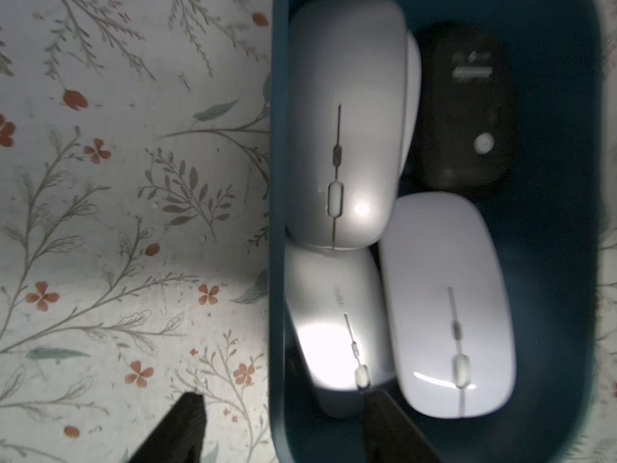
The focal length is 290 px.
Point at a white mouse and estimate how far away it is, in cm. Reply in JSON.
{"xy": [446, 297], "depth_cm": 14.7}
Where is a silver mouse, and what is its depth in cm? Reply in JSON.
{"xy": [335, 302], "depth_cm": 15.3}
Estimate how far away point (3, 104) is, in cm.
14.2
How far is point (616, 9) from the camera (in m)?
0.228
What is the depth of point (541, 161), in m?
0.161
